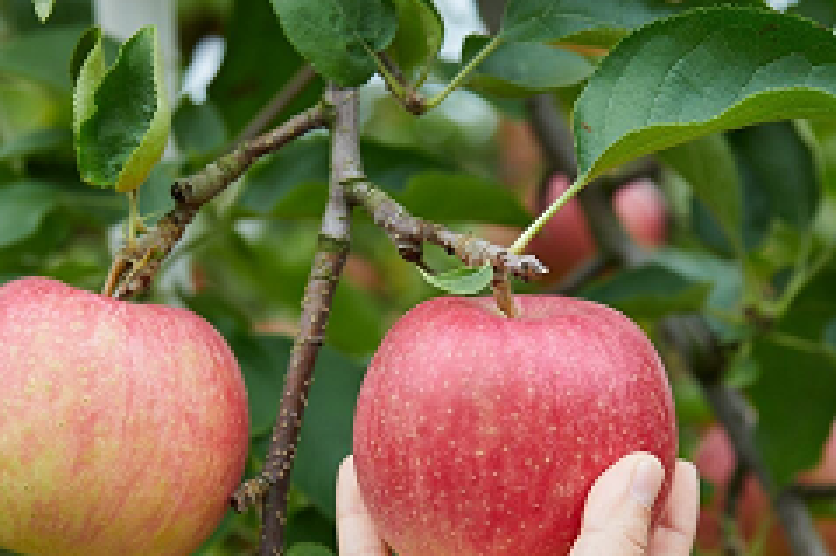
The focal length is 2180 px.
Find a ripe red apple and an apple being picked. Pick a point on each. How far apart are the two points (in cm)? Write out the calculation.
Ripe red apple: pixel (501, 431), depth ≈ 54.3 cm
Apple being picked: pixel (89, 428), depth ≈ 56.9 cm
Difference across the image ≈ 10.7 cm
Depth difference = 56.9 - 54.3 = 2.6 cm
Total distance = √(difference across the image² + depth difference²) = √(10.7² + 2.6²) = 11.0 cm
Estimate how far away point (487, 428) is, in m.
0.543
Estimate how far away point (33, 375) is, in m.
0.567
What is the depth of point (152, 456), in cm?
57.6
